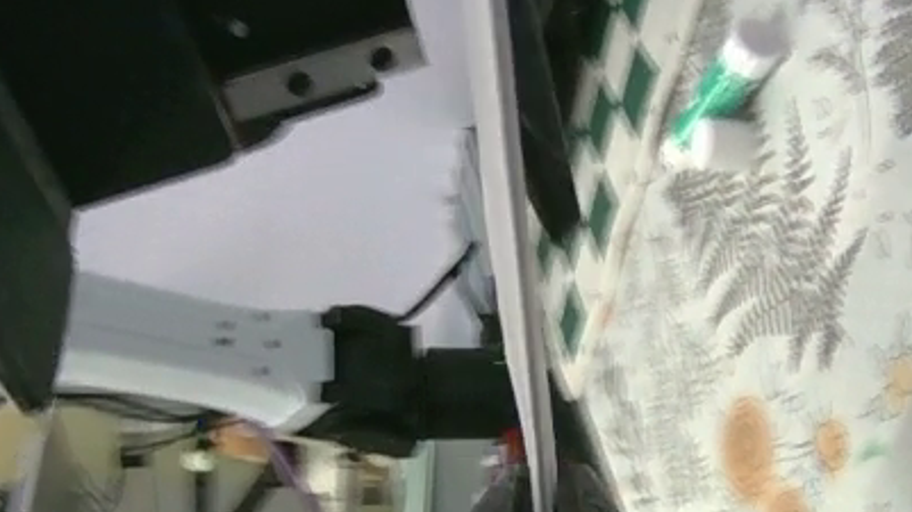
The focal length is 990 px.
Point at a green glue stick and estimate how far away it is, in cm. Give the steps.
Pixel: (753, 48)
Opposite edges: (684, 152), (771, 21)
Apparent size = √((771 - 684)² + (152 - 21)²) = 157 px
True size ≈ 5.7 cm
Depth = focal length · true size / apparent size = 990 · 5.7 / 157 = 35.9 cm
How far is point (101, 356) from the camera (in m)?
0.51
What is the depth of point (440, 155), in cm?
90.0
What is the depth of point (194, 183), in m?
0.86
